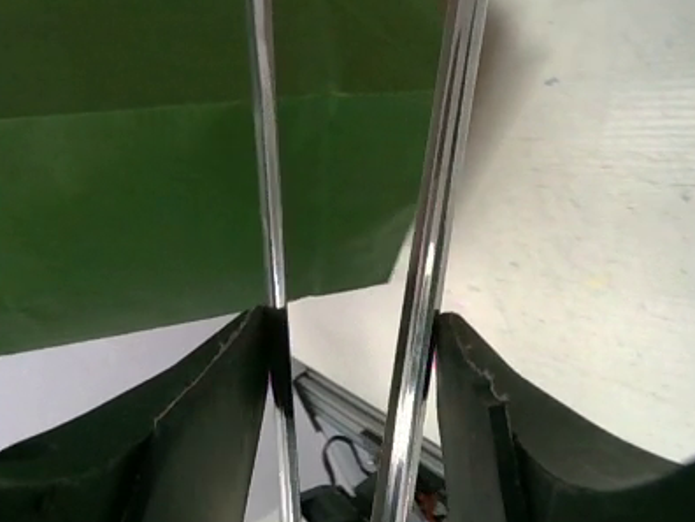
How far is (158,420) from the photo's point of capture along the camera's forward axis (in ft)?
0.29

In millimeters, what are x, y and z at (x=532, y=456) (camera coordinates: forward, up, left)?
(74, -21, -20)

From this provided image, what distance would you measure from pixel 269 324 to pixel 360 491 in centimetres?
70.2

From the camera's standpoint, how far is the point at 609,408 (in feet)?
1.30

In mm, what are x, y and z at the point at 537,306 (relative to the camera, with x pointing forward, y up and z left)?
(407, -27, -114)

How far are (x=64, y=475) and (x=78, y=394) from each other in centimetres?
93.4

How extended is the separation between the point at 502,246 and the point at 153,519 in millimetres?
352

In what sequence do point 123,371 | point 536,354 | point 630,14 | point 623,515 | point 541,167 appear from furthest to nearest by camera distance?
point 123,371 > point 536,354 > point 541,167 > point 630,14 > point 623,515

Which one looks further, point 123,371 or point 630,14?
point 123,371

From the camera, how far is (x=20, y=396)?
2.926 feet

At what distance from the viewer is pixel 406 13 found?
291 millimetres

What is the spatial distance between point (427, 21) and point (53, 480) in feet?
0.88

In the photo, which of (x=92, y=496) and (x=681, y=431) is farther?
(x=681, y=431)

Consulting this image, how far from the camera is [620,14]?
0.26m

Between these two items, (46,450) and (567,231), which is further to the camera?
(567,231)

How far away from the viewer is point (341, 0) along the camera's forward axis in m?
0.28

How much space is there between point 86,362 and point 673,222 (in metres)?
0.82

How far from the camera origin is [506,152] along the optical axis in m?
0.36

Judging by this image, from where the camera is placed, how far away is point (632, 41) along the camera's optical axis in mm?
258

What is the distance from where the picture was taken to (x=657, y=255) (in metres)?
0.30

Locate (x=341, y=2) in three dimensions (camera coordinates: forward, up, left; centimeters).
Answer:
(28.2, 10.7, 0.2)

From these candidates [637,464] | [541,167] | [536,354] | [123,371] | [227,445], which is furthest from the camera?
[123,371]

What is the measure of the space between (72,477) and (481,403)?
0.173 feet
